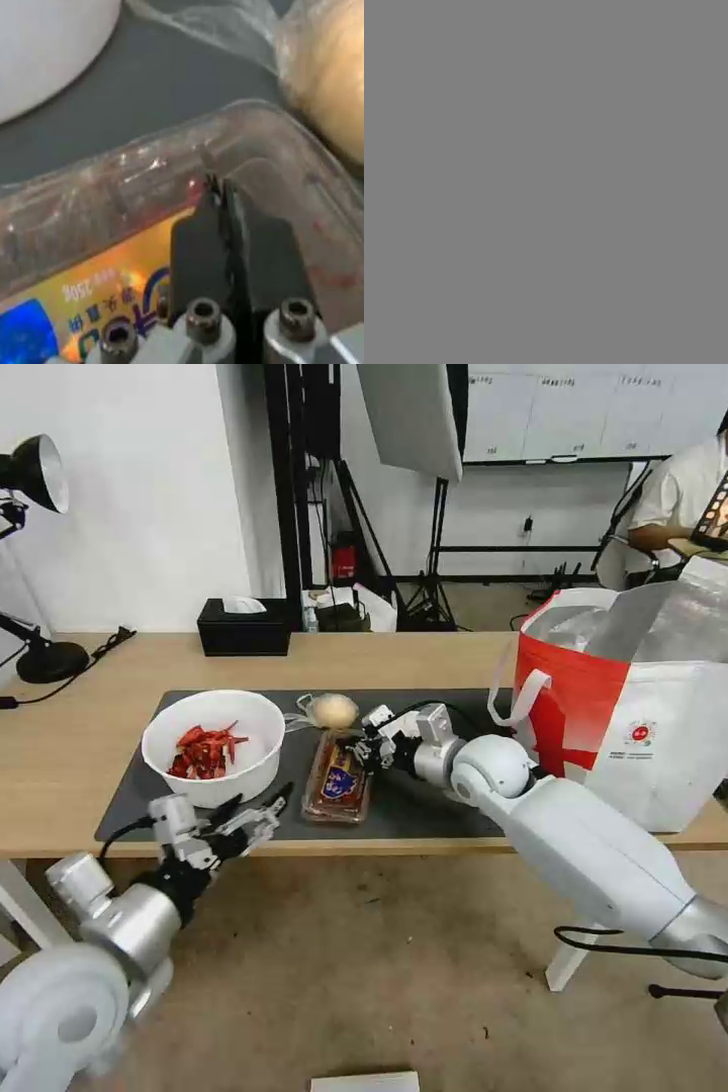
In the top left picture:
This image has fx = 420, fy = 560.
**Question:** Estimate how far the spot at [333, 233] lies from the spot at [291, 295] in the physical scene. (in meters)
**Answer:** I'd say 0.077 m.

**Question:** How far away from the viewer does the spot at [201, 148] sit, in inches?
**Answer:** 7.5 in, roughly.

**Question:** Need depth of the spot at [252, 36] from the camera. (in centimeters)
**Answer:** Close to 23.5 cm.

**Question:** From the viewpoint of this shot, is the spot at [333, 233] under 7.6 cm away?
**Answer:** No

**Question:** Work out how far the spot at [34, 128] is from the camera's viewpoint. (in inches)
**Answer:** The depth is 7.8 in.

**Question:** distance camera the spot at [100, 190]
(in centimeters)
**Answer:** The camera is 17.5 cm from the spot at [100, 190].

